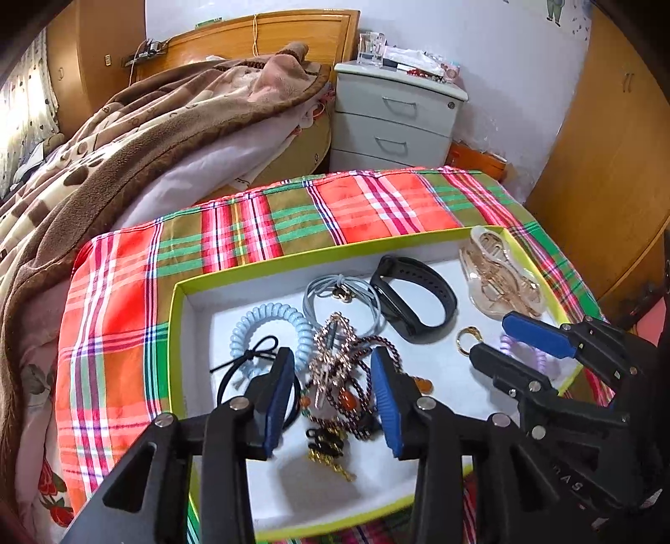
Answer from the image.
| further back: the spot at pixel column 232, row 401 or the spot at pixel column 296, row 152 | spot at pixel column 296, row 152 |
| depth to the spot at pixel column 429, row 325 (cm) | 17.2 |
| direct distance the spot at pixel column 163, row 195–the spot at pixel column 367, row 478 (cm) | 42.2 |
